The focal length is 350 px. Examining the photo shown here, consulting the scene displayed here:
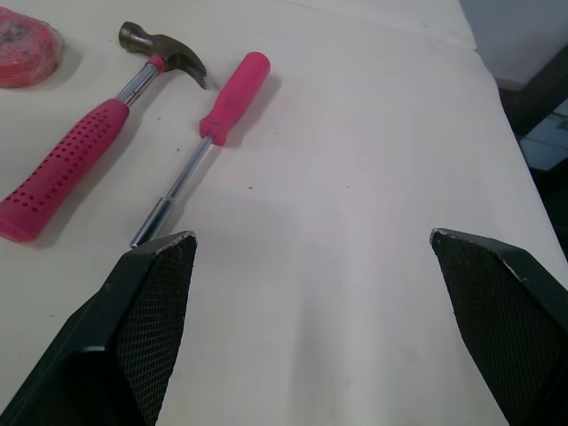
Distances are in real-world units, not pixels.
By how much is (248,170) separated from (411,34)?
252 millimetres

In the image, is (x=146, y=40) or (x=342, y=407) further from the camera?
(x=146, y=40)

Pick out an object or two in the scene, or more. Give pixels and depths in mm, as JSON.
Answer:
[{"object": "driver", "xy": [213, 133], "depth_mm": 215}]

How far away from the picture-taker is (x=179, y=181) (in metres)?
0.196

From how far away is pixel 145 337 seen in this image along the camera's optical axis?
66mm

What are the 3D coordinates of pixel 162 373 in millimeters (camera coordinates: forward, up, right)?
(73, -34, -26)

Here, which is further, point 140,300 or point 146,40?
point 146,40

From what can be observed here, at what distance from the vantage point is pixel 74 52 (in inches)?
9.34

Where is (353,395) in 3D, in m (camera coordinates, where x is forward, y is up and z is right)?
(0.158, -0.083, 0.031)

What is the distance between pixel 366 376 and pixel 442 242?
9.5 cm

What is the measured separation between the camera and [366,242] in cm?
20.3

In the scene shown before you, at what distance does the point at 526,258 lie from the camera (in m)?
0.072

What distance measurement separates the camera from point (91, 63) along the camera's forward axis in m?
0.236

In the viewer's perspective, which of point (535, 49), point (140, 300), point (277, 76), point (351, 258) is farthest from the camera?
point (535, 49)

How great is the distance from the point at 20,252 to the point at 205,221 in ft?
0.286

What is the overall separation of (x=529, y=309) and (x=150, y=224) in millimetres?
162

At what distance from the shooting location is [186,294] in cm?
9.2

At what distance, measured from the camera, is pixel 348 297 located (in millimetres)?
183
